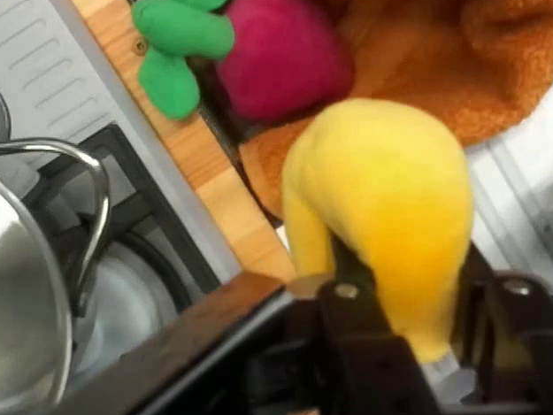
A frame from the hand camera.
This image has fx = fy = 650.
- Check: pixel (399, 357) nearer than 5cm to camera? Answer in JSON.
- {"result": false}
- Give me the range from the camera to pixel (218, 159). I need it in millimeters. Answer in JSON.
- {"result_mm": 283}
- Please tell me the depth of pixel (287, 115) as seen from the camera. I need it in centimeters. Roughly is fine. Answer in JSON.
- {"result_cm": 30}
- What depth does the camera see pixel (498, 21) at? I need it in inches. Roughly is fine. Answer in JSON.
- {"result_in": 9}
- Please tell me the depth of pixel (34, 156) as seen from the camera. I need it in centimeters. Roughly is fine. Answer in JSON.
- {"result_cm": 28}
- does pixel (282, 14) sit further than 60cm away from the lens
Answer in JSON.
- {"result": false}
